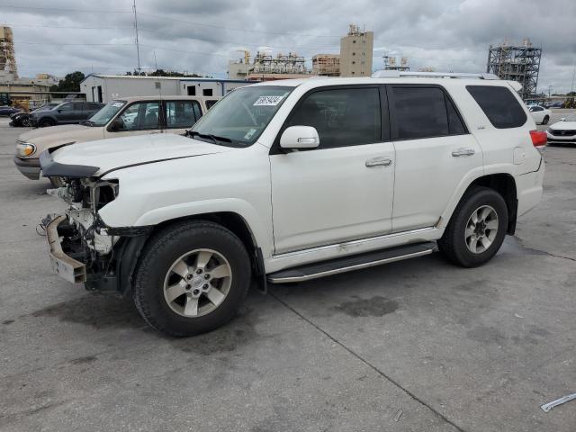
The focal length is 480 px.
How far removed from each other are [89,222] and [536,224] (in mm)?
6213

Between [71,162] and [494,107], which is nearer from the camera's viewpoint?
[71,162]

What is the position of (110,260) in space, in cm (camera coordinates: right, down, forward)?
(-126, 32, 338)

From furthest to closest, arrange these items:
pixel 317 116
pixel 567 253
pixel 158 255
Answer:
pixel 567 253, pixel 317 116, pixel 158 255

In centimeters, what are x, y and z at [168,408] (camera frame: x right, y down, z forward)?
(-69, 111, 275)

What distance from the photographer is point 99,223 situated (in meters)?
3.23

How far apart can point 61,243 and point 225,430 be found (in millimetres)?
2254

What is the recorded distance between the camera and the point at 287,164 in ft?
12.2

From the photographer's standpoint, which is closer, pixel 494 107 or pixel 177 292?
pixel 177 292

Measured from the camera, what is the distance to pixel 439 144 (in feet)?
14.8

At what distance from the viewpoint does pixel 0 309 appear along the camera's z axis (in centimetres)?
406

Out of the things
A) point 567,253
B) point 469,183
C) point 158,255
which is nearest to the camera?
point 158,255

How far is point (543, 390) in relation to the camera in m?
2.95

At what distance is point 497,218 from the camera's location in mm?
5059

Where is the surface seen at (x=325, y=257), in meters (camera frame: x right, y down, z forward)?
(0.32, 0.35, 4.03)

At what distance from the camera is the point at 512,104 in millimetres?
5184

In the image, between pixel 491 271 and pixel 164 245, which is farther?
pixel 491 271

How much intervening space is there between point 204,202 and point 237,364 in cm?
113

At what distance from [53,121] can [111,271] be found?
26.4 m

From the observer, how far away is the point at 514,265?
17.2 ft

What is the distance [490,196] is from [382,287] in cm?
152

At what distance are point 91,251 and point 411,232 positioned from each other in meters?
2.82

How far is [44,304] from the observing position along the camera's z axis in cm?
416
